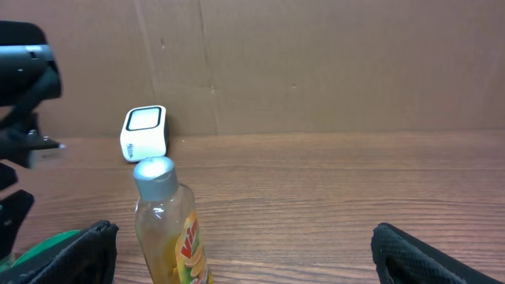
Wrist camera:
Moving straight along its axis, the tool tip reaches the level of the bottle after 83 millimeters.
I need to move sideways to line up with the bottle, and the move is 66 millimeters to the left.
